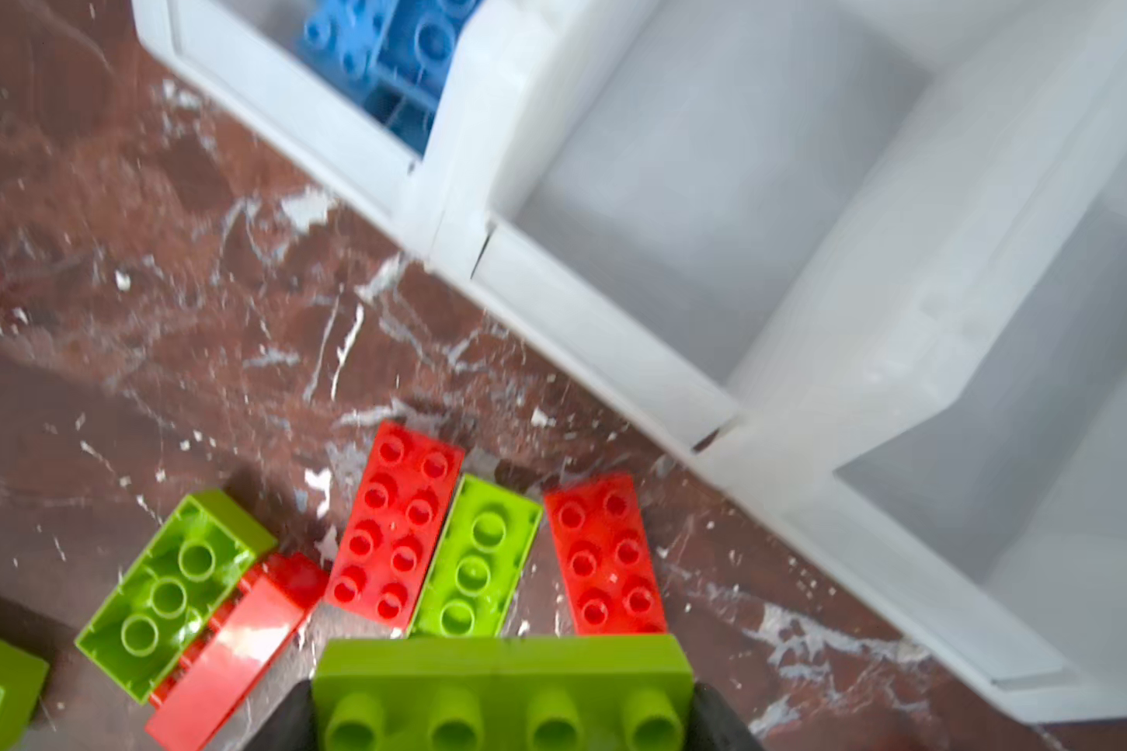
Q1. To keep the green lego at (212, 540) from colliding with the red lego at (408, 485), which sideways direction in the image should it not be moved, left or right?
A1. right

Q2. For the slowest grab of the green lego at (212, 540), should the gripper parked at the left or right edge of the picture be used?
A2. right

